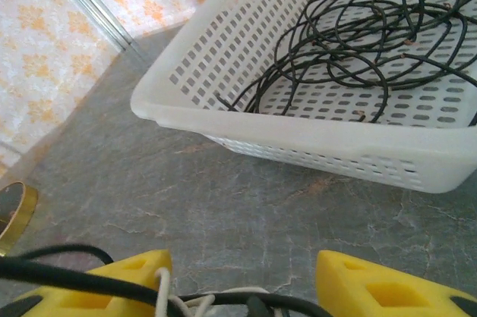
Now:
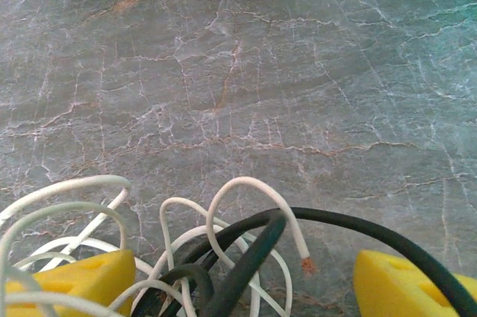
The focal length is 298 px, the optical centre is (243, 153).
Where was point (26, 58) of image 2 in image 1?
[247, 228]
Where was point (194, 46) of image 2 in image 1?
[387, 236]
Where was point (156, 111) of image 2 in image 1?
hidden
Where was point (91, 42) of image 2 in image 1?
[295, 219]
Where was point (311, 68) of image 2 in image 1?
out of view
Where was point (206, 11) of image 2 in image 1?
[391, 201]
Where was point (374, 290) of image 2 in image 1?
on the gripper
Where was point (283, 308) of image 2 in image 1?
out of view
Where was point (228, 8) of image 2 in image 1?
[411, 200]
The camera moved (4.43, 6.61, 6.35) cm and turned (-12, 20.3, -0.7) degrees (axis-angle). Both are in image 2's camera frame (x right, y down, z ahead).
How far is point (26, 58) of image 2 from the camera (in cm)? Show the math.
Same point in image 1: (247, 228)
Lens distortion: small
Corrected for the turn = (247, 228) rotated by (12, -20.3, 0.7) degrees = (138, 165)
Disparity in x = 138 − 26 = 112 px
Pixels from centre = 138 − 243 = -105 px
Depth = (focal length × move right − pixels from centre × move ahead) ÷ disparity = (298 × 4.43 − (-105) × 6.35) ÷ 112 = (1320.14 − (-666.75)) ÷ 112 = 1986.89 ÷ 112 = 17.7 cm
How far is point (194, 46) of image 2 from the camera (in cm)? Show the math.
Same point in image 1: (387, 236)
Lens distortion: small
Corrected for the turn = (387, 236) rotated by (12, -20.3, 0.7) degrees = (268, 167)
Disparity in y = 167 − 46 = 121 px
Pixels from centre = 167 − 153 = 14 px
Depth = (focal length × move down − pixels from centre × move ahead) ÷ disparity = (298 × 6.61 − 14 × 6.35) ÷ 121 = (1969.78 − 88.9) ÷ 121 = 1880.88 ÷ 121 = 15.5 cm
